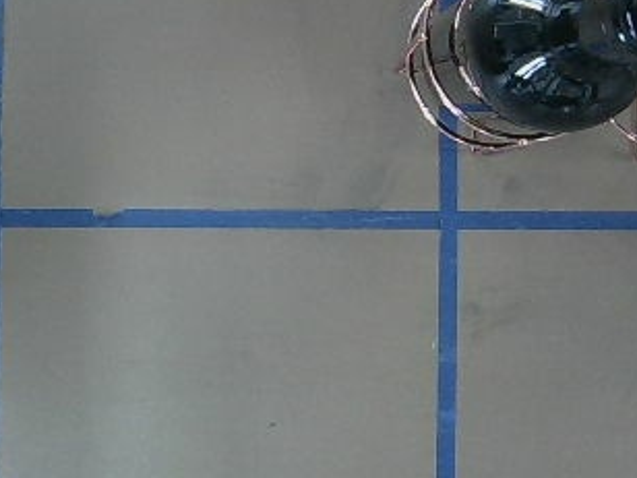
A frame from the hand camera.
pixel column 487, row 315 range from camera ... 0.518 m
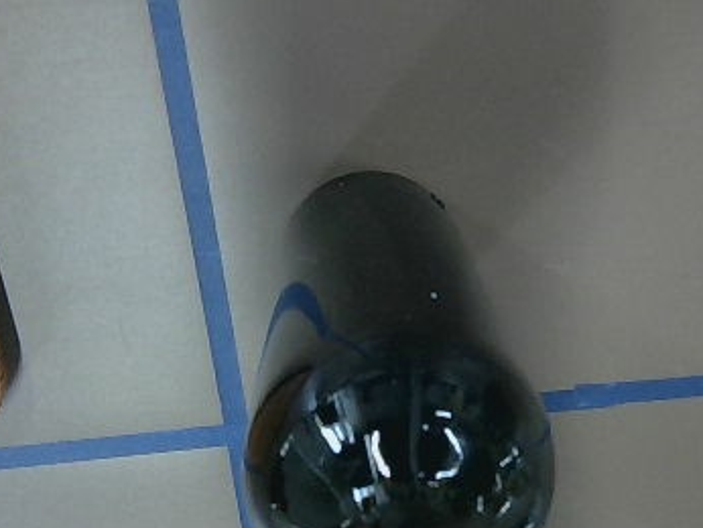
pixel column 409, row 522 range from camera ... 0.177 m
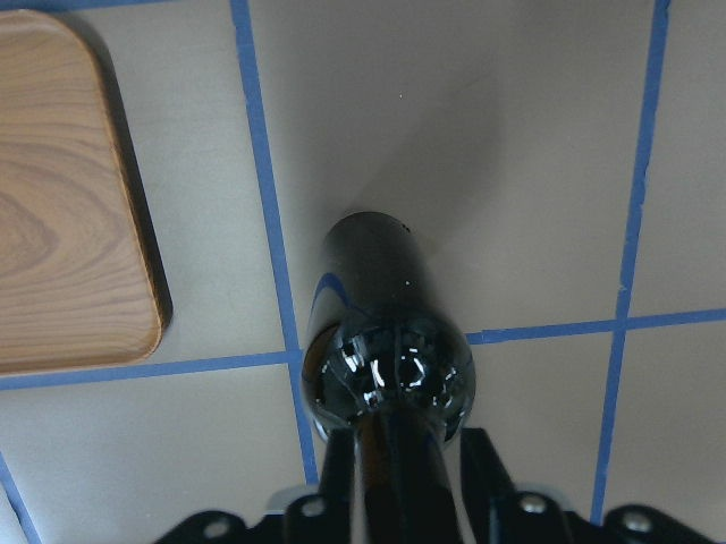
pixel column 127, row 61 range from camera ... 0.304 m
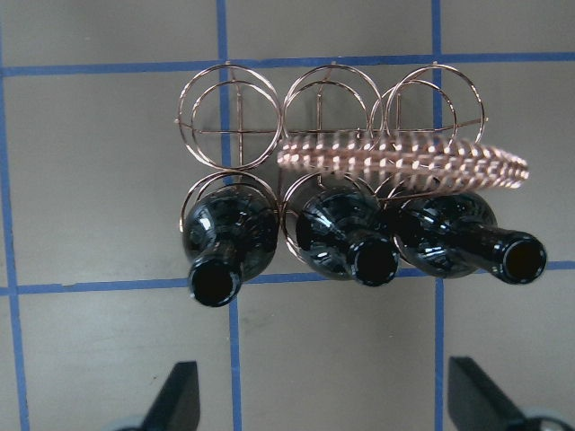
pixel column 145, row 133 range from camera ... 0.458 m
